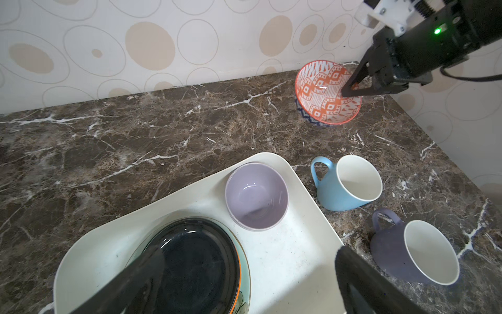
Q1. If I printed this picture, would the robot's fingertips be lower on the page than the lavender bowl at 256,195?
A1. yes

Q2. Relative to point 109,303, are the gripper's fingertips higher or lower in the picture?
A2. higher

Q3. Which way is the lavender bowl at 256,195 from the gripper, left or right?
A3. right

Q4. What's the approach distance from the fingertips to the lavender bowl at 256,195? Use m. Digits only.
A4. 0.222

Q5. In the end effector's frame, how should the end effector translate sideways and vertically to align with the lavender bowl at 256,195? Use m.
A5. right: 0.019 and down: 0.136

